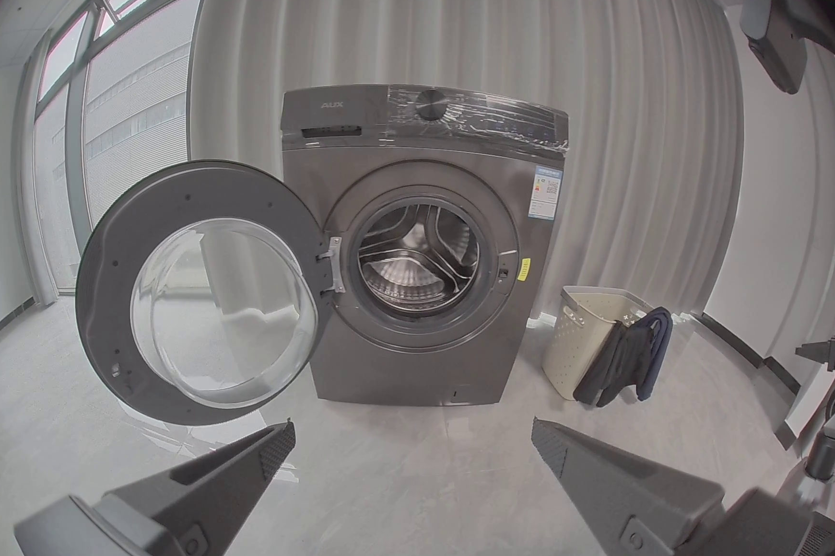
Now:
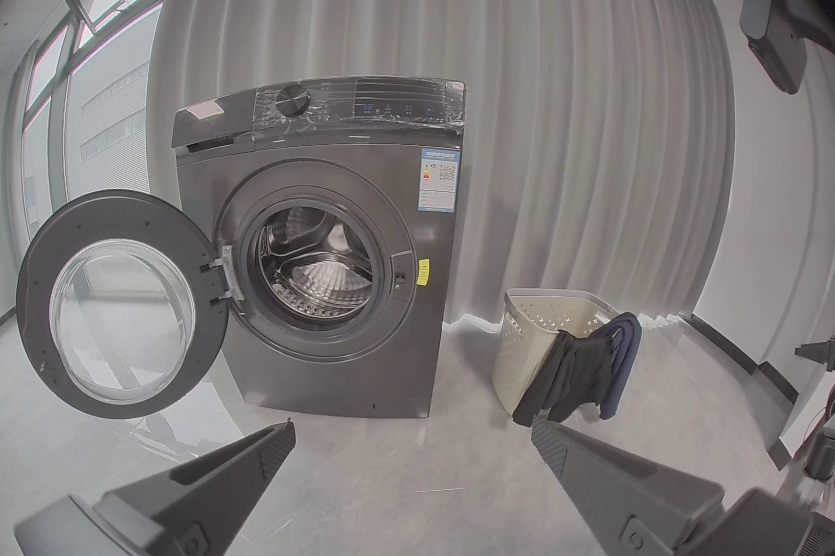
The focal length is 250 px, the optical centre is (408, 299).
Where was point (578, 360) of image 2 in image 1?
[628, 346]
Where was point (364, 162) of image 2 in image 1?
[489, 171]
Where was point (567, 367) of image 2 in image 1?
[620, 352]
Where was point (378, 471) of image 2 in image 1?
[464, 454]
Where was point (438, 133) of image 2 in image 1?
[549, 154]
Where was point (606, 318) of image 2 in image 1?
[642, 312]
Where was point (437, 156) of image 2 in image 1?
[547, 172]
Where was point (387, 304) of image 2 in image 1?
[487, 297]
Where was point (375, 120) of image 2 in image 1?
[504, 136]
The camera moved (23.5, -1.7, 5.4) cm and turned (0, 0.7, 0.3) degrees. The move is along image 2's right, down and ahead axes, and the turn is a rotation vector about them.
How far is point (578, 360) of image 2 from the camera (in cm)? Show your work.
Match in image 1: (628, 346)
Lens distortion: too large to triangulate
Depth ~ 57.7 cm
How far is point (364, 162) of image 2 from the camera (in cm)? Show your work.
Match in image 1: (489, 171)
Lens distortion: too large to triangulate
Depth ~ 40.6 cm
